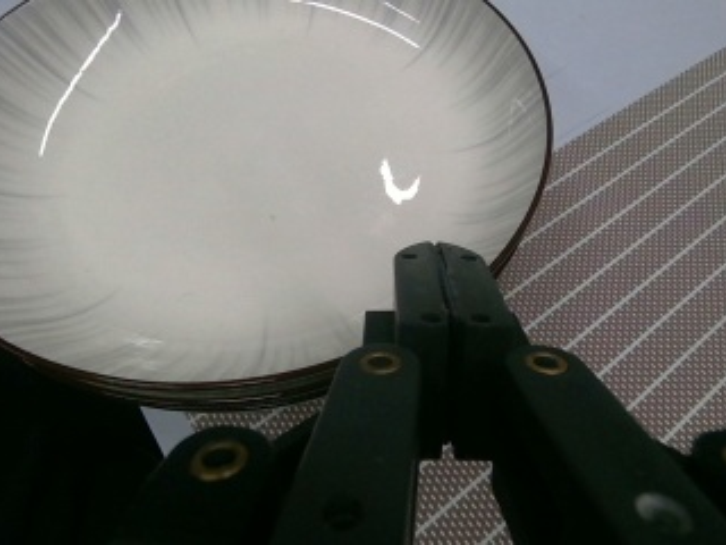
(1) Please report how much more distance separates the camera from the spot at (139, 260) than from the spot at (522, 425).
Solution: 106 mm
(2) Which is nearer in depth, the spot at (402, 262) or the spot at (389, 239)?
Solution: the spot at (402, 262)
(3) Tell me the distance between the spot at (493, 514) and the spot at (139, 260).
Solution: 137 mm
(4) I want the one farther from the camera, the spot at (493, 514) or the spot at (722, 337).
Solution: the spot at (722, 337)
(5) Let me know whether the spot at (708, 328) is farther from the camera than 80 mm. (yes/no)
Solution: yes
